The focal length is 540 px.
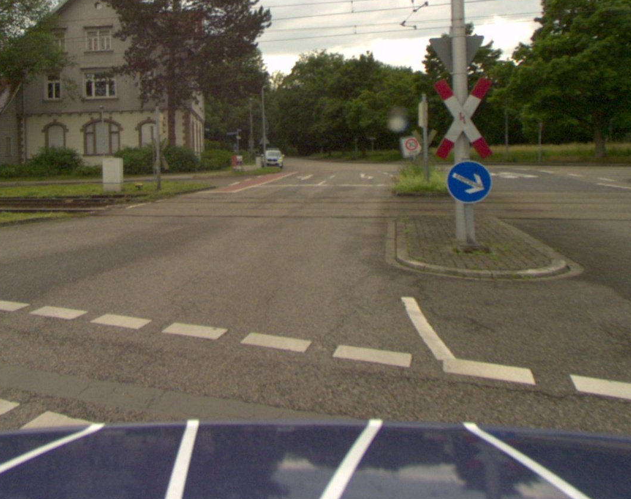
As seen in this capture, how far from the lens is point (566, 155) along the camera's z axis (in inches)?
1905

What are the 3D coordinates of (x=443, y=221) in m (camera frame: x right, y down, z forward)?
(2.65, -0.69, 12.95)

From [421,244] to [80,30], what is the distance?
35853mm

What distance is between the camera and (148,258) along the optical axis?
26.6 ft

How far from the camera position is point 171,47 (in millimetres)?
29985

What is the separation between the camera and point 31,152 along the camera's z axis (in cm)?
3687

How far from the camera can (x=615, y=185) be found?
24.1 m

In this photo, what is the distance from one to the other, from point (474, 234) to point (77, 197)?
596 inches

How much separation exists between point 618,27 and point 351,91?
130 feet

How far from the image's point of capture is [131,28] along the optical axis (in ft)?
119

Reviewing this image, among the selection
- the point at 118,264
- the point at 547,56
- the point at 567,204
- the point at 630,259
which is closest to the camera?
the point at 118,264

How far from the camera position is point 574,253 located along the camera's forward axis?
9574 mm

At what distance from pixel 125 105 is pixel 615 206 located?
1233 inches

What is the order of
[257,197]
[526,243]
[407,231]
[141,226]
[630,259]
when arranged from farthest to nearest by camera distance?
[257,197]
[141,226]
[407,231]
[526,243]
[630,259]

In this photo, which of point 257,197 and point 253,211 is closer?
point 253,211

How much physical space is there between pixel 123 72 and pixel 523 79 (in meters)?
28.1

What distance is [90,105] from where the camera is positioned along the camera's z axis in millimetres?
36749

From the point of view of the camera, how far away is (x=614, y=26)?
123ft

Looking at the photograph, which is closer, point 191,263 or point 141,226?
point 191,263

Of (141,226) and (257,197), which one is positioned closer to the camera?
(141,226)

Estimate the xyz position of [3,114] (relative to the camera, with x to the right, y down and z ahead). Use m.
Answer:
(-21.39, -8.87, 32.66)

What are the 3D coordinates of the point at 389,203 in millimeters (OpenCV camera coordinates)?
(2122, -1488, 17767)

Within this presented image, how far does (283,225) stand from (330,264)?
4700mm
